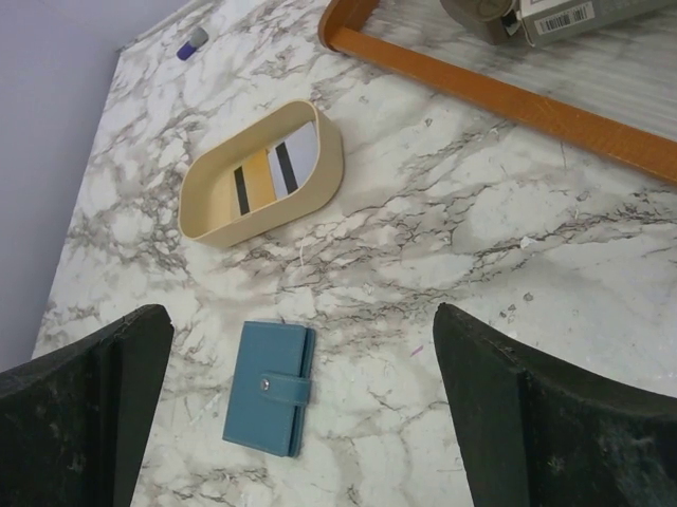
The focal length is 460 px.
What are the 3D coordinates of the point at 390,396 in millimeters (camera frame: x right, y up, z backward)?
(37, -104, -334)

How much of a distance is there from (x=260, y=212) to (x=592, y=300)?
0.27m

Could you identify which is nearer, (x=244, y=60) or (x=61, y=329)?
(x=244, y=60)

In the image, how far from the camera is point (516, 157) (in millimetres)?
331

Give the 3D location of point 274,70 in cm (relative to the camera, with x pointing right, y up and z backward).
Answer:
(-7.5, 21.3, -52.9)

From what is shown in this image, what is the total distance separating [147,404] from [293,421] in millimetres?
255

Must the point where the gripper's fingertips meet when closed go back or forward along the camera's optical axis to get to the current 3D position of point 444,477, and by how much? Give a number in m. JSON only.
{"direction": "forward", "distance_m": 0.149}

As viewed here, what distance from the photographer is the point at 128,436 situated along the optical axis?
0.11 meters

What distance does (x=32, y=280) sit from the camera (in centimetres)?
74.9

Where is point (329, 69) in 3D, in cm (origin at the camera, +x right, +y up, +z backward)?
(-1.0, 19.0, -47.3)

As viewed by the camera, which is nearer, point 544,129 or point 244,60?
point 544,129

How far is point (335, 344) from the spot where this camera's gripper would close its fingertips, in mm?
232

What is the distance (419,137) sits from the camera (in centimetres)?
38.4

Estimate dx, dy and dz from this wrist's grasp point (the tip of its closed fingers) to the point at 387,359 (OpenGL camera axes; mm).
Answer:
(49, -59, -195)

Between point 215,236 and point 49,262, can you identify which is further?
point 49,262

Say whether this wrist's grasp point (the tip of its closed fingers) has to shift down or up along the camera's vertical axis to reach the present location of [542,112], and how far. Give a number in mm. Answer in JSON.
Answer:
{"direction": "up", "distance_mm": 111}

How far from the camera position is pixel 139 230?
60.8cm

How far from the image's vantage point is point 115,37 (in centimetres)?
84.2

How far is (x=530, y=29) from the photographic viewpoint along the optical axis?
309 mm

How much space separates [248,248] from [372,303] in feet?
0.54

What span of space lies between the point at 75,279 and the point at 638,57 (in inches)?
28.45

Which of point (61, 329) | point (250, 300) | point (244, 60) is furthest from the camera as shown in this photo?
point (61, 329)

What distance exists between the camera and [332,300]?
0.39 m

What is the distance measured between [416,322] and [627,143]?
0.566 ft

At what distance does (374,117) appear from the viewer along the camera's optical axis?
1.372ft

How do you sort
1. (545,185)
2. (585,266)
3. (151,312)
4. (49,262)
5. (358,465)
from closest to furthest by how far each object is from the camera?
(151,312) < (585,266) < (545,185) < (358,465) < (49,262)

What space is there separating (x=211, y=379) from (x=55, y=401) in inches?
15.18
